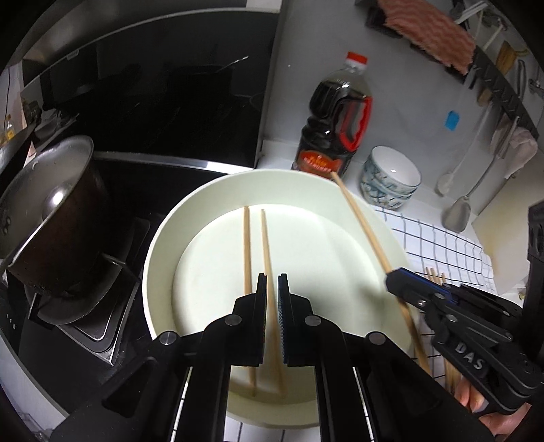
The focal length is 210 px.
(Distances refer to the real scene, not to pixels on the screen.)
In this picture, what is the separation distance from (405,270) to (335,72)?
0.284 metres

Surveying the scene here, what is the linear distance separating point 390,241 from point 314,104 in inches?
8.91

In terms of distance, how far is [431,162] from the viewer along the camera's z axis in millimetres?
378

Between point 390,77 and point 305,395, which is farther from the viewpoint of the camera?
point 390,77

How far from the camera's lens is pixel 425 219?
1.367 ft

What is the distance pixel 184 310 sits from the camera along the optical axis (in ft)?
0.643

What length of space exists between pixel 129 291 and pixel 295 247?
22.4 cm

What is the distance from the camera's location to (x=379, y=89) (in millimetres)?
293

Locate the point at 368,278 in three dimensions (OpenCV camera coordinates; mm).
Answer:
(132, 70, 259)

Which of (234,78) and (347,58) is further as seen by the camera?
(234,78)

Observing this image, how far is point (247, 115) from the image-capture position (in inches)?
11.90

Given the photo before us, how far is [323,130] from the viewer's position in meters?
0.293

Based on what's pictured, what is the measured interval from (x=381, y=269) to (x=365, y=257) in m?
0.031

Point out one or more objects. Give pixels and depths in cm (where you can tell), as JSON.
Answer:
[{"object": "metal pot", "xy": [51, 218]}, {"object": "large cream plate", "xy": [340, 201], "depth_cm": 28.3}, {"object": "dark sauce bottle", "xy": [333, 136], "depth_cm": 29.6}, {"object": "spatula", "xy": [459, 214]}]

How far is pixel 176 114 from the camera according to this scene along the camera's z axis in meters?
0.308

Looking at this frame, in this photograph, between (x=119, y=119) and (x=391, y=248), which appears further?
(x=119, y=119)

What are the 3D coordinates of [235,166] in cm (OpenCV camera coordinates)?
(-7.1, -11.6, 38.4)

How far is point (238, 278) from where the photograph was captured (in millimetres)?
232
